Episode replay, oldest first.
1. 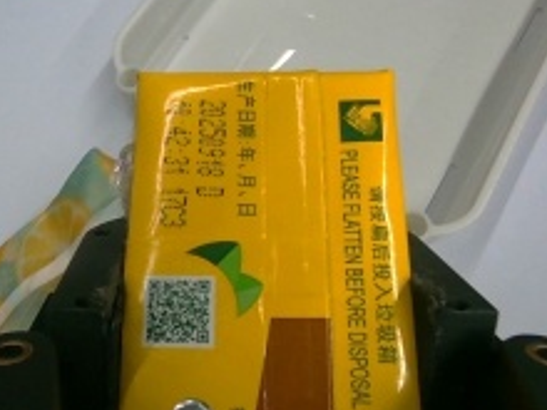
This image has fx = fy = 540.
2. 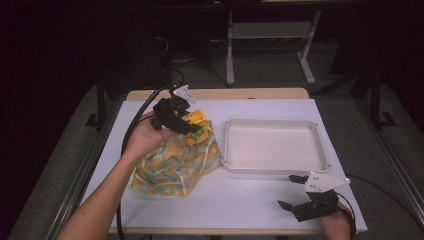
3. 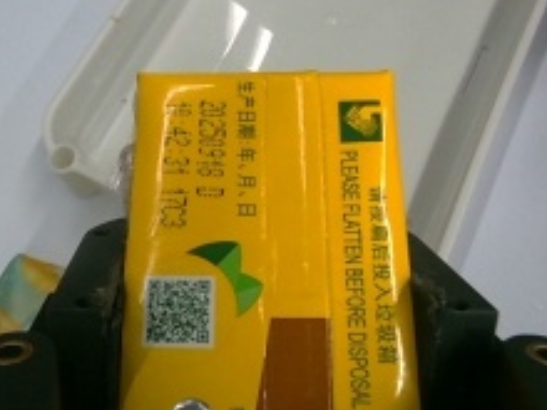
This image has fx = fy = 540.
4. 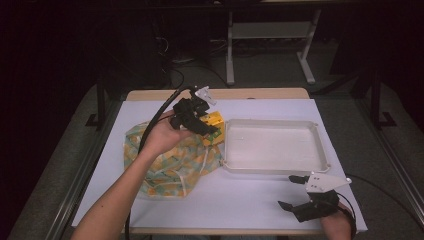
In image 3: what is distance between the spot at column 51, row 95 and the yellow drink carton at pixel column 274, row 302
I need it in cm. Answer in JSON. {"estimate_cm": 28.4}
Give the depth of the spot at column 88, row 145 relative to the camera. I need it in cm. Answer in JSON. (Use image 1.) {"estimate_cm": 30.7}
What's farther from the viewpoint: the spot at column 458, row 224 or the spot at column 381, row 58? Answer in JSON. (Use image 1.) {"estimate": "spot at column 381, row 58"}
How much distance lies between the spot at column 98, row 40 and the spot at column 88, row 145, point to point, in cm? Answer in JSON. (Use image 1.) {"estimate_cm": 7.4}
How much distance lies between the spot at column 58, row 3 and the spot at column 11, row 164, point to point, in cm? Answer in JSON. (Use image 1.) {"estimate_cm": 11.8}
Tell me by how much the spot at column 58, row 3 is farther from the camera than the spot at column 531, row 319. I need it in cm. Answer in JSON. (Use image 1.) {"estimate_cm": 6.3}
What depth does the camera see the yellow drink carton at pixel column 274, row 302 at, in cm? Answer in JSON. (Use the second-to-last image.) {"estimate_cm": 7.8}
